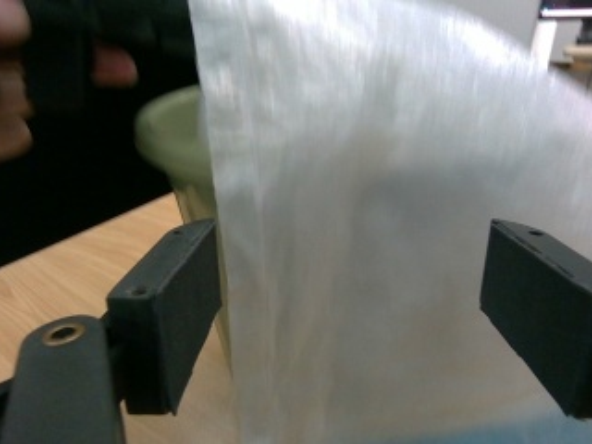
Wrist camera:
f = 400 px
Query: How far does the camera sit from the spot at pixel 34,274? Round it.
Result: Approximately 45 cm.
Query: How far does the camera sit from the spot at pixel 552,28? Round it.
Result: Approximately 183 cm.
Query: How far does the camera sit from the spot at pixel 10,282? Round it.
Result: Approximately 44 cm.
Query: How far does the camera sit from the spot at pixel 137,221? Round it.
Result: Approximately 55 cm.
